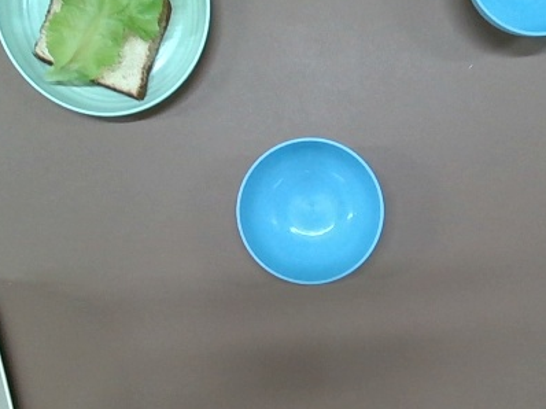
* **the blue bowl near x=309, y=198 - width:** 13.6 centimeters
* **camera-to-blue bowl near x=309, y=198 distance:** 52.0 centimeters
